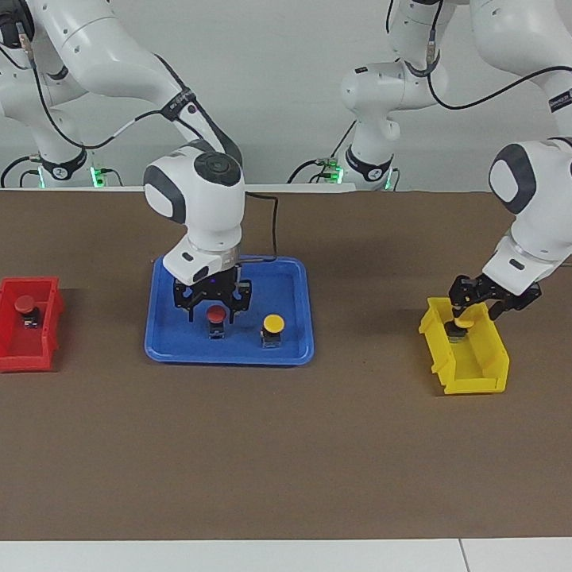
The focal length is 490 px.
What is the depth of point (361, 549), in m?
0.778
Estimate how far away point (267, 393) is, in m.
0.932
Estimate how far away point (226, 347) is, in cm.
98.8
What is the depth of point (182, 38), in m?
1.553
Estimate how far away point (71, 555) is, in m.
0.769
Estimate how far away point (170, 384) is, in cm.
94.0
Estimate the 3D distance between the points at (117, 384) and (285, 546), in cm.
40.9
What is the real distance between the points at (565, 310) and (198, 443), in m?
0.840
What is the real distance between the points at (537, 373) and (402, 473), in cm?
36.6
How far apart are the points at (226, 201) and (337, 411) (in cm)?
46.9
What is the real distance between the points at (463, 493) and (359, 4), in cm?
137.7
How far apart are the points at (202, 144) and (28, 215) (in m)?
0.586
